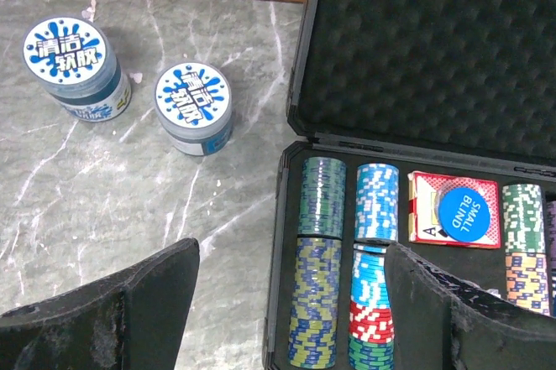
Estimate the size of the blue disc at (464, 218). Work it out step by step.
Actual size: about 4.9 cm
Opposite edges: (464, 188), (464, 242)
Size in the image = 242 - 188 = 54 px
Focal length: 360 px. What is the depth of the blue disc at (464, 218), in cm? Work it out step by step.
Depth = focal length * actual size / size in the image = 360 * 4.9 / 54 = 32.7 cm
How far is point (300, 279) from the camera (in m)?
0.300
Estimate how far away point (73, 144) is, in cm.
33.9
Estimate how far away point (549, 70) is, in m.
0.336
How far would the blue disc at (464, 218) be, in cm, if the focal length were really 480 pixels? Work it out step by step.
Depth = focal length * actual size / size in the image = 480 * 4.9 / 54 = 43.6 cm
